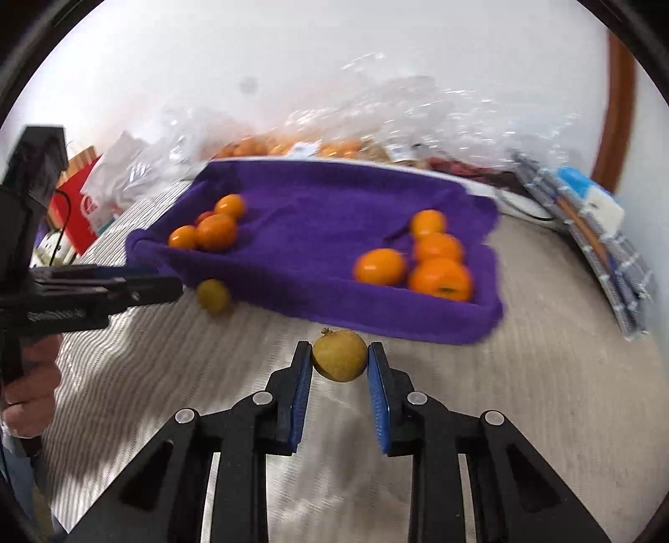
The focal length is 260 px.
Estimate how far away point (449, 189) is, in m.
0.274
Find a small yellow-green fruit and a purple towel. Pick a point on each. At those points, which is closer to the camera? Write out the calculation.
Small yellow-green fruit: at (340, 353), depth ≈ 11.0 cm
Purple towel: at (312, 217), depth ≈ 27.5 cm
Compare the depths: 11.0 < 27.5
Closer to the camera: small yellow-green fruit
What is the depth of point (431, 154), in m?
0.348
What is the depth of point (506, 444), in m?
0.051
